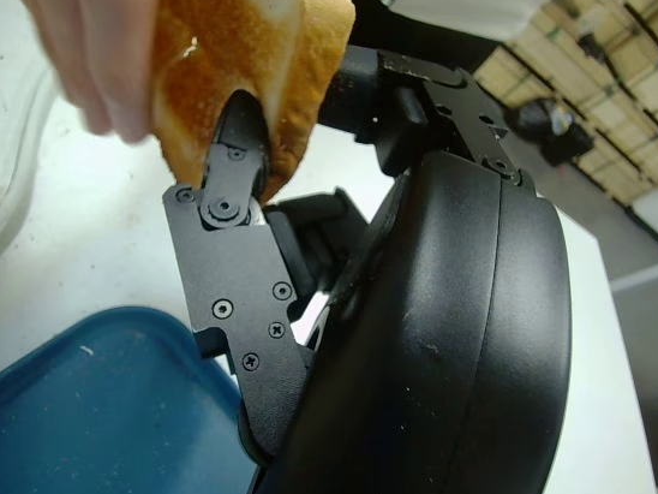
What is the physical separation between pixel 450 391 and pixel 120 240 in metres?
0.196

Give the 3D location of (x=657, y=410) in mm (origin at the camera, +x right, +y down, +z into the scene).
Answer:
(1713, 852, 1923)

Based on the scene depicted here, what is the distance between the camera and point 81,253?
18.2cm

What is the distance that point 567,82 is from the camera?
242.4 centimetres

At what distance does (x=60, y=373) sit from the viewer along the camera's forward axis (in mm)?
153

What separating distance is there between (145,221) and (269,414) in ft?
0.593

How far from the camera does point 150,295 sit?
192 millimetres

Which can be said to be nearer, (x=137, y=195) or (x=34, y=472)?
(x=34, y=472)

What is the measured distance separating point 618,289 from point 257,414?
5.528 feet

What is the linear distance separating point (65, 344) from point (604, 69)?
309.0 cm

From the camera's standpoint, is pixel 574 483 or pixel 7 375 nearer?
pixel 7 375

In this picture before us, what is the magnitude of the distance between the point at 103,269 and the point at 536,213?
19.5 centimetres

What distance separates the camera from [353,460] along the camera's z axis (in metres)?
0.051

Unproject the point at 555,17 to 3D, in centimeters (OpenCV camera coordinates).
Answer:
(138.8, -140.7, 221.2)

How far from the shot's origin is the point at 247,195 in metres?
0.079

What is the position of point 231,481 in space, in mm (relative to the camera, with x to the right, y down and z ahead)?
(-46, 110, 170)

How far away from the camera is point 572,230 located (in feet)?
1.721

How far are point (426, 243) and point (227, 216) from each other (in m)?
0.041

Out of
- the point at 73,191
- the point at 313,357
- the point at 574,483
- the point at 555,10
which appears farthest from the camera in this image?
the point at 555,10

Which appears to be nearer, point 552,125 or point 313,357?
point 313,357

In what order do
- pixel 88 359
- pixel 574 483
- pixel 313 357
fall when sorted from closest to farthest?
pixel 313 357 < pixel 88 359 < pixel 574 483

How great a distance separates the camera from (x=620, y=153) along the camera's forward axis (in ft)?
8.708

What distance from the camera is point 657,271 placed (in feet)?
4.195
